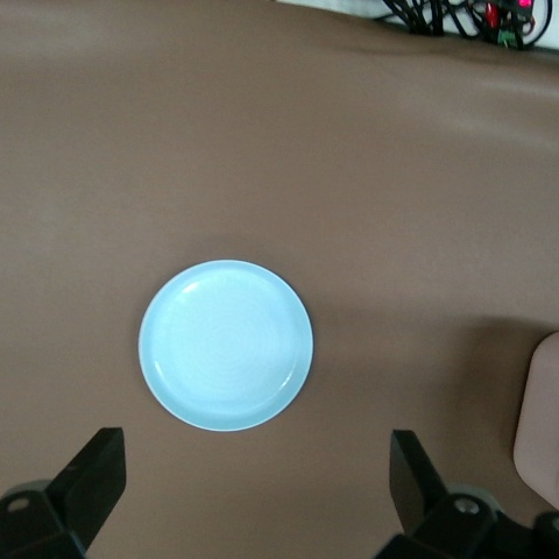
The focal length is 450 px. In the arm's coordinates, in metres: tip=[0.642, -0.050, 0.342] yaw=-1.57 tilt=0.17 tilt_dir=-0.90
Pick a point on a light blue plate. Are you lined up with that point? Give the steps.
Light blue plate: pixel (226, 332)
Spot straight below the gripper: (236, 347)
Error right in the image ≈ -0.011 m
Error up in the image ≈ 0.016 m
Image right, in the arm's axes = (cos(yaw), sin(yaw)) = (cos(-1.57), sin(-1.57)) = (0.001, -1.000)
Image up, in the arm's axes = (-sin(yaw), cos(yaw)) = (1.000, 0.001)
Move = error right × image right + error up × image up = -0.011 × (0.001, -1.000) + 0.016 × (1.000, 0.001) = (0.016, 0.011) m
Goal = tip + move = (0.642, -0.050) + (0.016, 0.011) = (0.658, -0.039) m
Distance to move = √(0.016² + 0.011²) = 0.019 m
Lined up (within 0.02 m)? 0.019 < 0.02, so yes
